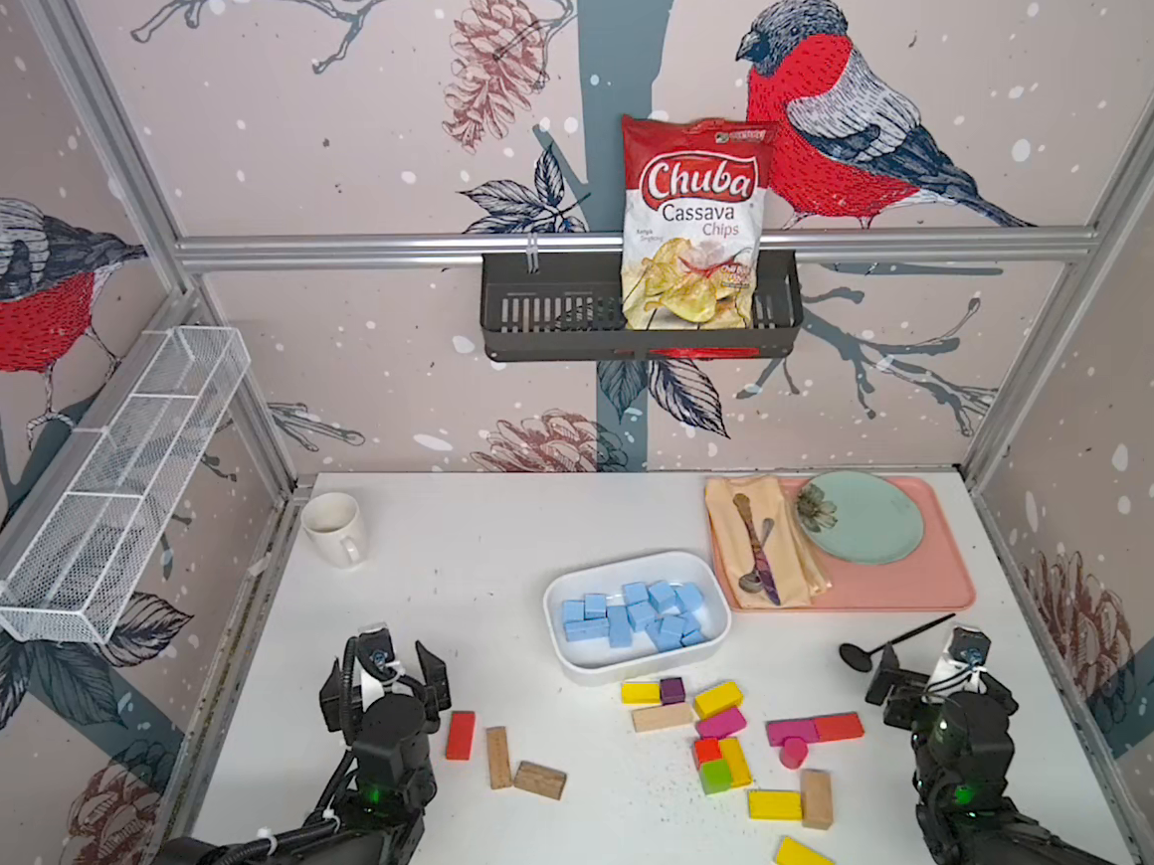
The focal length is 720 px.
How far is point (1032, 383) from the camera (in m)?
1.093
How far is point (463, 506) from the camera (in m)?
1.187
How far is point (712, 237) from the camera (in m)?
0.864
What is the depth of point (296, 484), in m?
1.256
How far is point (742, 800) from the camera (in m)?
0.877
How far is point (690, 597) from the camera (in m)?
1.043
